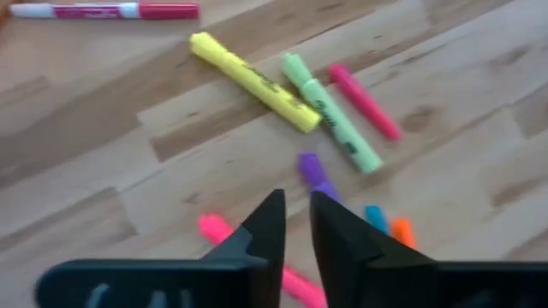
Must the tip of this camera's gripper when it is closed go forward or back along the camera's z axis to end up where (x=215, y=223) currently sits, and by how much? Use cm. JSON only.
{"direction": "forward", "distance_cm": 11.0}

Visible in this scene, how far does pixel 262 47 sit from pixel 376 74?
0.106 m

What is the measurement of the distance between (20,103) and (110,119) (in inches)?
2.54

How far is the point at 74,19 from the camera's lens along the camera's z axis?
215 mm

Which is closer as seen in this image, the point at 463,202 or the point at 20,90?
the point at 20,90

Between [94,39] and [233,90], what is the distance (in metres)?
0.115

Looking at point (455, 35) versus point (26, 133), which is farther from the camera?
point (455, 35)

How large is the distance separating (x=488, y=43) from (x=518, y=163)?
0.124 metres

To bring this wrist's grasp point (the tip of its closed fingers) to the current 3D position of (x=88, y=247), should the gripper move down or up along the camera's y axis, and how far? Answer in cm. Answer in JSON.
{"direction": "down", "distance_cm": 5.2}

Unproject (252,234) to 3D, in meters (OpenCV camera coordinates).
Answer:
(-0.006, 0.019, 0.068)

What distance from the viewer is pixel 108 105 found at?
0.718ft

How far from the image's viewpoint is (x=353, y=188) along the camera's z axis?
248 mm

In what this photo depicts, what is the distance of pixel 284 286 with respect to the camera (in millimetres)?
226

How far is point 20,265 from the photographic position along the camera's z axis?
209 millimetres

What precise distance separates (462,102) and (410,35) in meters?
0.082

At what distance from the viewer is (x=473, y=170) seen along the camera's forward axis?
0.875ft

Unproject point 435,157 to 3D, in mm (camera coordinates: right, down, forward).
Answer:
(151, 1, 261)

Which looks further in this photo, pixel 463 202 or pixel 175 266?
pixel 463 202

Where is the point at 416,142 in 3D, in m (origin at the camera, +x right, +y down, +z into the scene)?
(0.131, -0.014, 0.258)

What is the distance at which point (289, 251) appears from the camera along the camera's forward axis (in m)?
0.240

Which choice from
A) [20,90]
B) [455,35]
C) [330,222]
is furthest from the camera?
[455,35]

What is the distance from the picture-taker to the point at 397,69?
10.06 inches

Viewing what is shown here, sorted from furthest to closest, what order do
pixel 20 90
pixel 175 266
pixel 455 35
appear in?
pixel 455 35 → pixel 20 90 → pixel 175 266

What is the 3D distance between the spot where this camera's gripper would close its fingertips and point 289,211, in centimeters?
13.3

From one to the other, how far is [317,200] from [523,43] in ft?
1.052

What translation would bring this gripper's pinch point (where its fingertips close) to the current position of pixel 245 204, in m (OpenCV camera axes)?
(-0.036, 0.021, 0.125)

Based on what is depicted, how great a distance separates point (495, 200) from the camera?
10.64 inches
